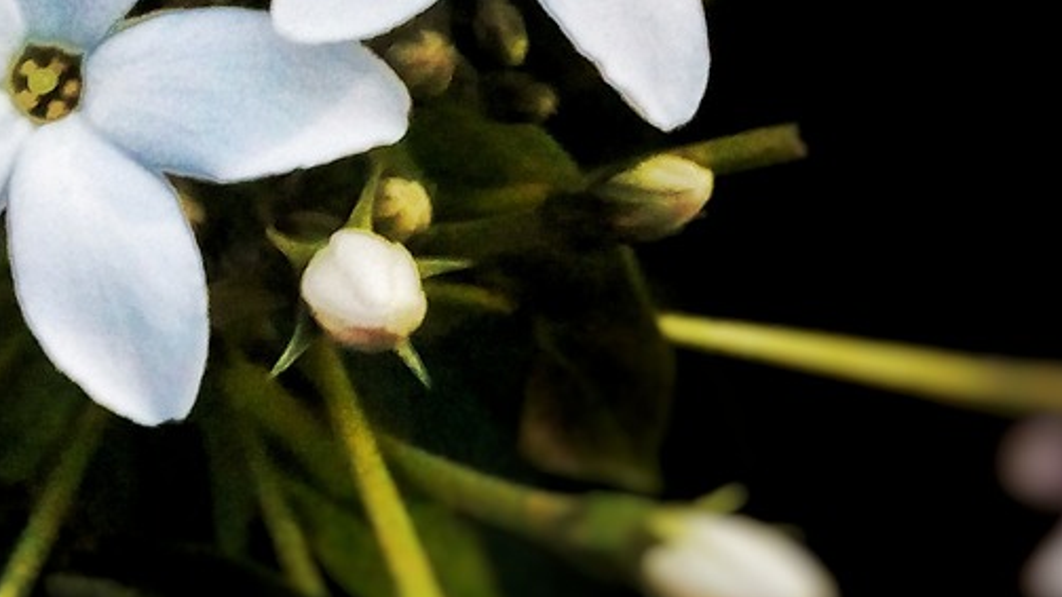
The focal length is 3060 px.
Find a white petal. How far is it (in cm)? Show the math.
Pixel: (237, 95)
Opposite edges: (85, 83), (408, 110)
Size in the image = √((408 − 85)² + (110 − 83)²) = 324 px
True size ≈ 1.7 cm
Distance from the camera = focal length × true size ÷ size in the image = 3060 × 1.7 ÷ 324 = 16.1 cm
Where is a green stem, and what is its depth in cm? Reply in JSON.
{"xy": [953, 376], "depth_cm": 18.0}
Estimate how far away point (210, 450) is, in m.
0.197
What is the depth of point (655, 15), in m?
0.162
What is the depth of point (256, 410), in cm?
19.6
